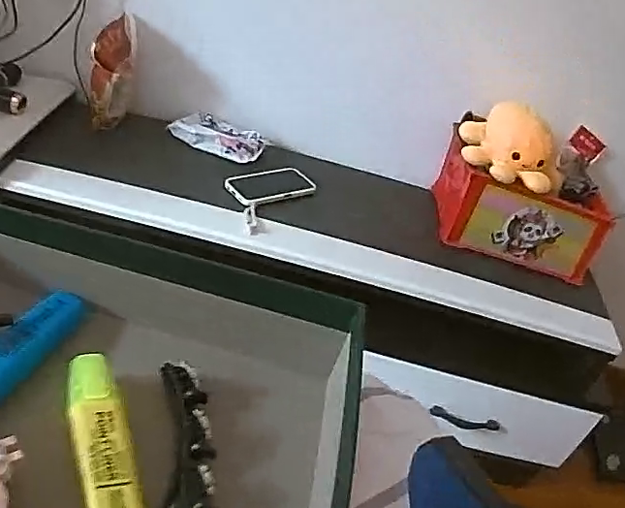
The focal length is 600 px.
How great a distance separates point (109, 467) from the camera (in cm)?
22.6

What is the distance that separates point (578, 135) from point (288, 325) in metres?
1.068

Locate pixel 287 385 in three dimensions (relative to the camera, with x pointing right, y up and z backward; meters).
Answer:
(-0.012, -0.068, -0.309)

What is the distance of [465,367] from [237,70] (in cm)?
70.5

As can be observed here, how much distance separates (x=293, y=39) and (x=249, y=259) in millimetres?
455

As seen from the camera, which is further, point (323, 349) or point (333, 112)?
point (333, 112)

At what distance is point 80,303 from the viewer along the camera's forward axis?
298 mm

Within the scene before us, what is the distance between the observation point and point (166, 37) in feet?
3.620

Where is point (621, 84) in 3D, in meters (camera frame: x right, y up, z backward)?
(0.665, 0.341, -1.095)

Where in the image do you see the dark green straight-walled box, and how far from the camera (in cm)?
[347,433], 24.0 cm

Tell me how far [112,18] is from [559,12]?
2.902 feet

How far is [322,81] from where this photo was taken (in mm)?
1145

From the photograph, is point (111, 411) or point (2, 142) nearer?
point (111, 411)

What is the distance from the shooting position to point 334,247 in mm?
981

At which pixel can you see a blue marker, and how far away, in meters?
[17,351], 0.254 meters

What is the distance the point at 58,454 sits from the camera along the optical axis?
0.235 meters

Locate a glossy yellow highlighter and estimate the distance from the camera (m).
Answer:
[107,467], 0.225 m

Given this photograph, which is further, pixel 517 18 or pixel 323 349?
pixel 517 18

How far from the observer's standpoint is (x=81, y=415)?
23.9cm

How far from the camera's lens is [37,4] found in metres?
1.056
